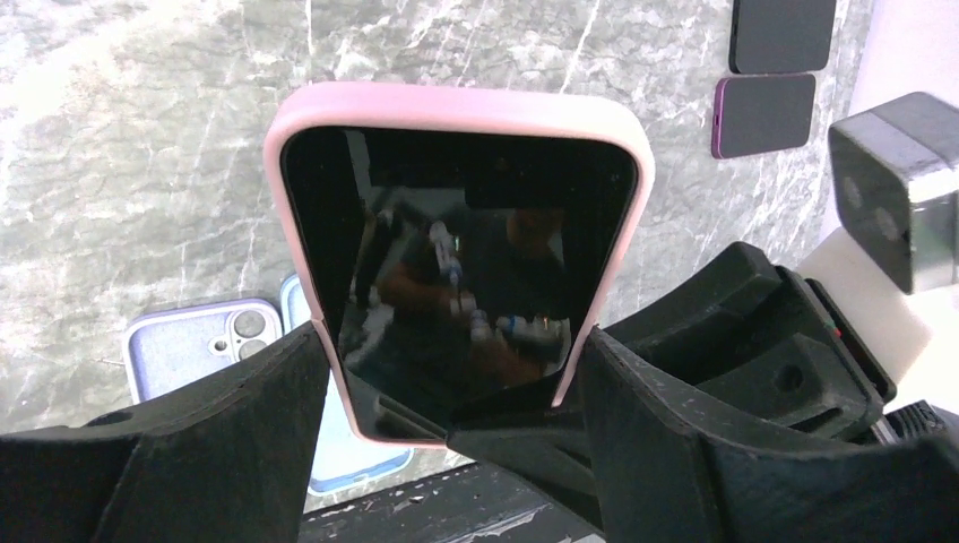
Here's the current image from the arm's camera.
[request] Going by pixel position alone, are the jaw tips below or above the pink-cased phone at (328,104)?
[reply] Below
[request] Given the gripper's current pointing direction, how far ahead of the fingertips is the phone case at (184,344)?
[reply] 54 mm
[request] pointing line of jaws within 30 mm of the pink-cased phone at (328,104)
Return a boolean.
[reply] False
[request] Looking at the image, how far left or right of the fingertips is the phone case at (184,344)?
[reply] 153 mm left
